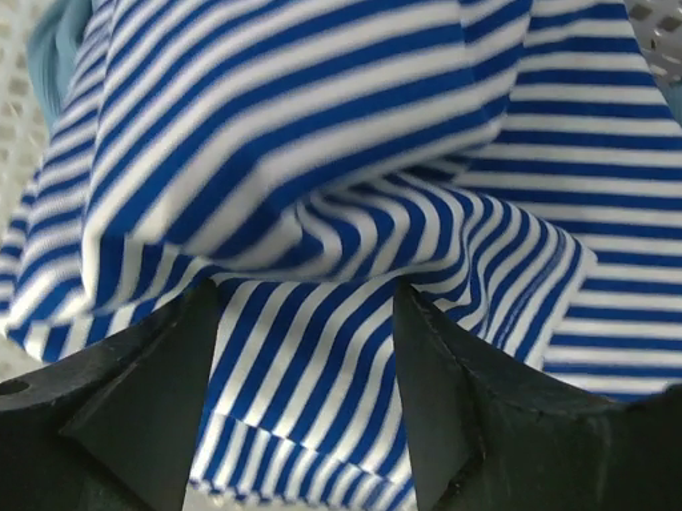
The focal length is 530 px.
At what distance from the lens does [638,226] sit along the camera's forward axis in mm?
170

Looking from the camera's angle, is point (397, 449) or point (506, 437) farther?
point (397, 449)

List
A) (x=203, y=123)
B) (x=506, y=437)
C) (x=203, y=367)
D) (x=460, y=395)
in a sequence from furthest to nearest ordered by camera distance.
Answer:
(x=203, y=367)
(x=203, y=123)
(x=460, y=395)
(x=506, y=437)

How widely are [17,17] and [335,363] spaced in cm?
18.0

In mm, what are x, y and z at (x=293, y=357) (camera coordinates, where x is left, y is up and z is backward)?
(13, -29, -148)

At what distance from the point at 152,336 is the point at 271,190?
1.49 inches

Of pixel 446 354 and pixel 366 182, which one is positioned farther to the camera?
pixel 366 182

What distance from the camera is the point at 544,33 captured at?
0.480ft

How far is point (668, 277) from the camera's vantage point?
6.81 inches

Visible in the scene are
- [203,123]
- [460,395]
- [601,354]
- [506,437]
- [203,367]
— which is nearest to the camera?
[506,437]

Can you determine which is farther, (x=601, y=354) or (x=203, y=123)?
(x=601, y=354)

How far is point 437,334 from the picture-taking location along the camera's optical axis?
0.10 m

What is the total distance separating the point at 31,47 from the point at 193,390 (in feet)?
0.54

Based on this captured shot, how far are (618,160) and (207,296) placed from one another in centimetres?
13.2

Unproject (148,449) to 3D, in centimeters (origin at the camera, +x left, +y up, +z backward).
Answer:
(3.4, -3.4, -9.2)

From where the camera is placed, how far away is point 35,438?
58mm

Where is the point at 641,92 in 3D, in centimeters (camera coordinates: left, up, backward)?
(-9.1, 5.0, -15.9)

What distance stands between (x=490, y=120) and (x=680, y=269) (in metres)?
0.10

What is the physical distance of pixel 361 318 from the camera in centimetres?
14.8

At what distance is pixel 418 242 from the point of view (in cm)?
12.2

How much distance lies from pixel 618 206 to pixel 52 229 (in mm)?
169

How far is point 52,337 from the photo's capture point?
0.14 meters

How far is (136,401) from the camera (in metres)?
0.09
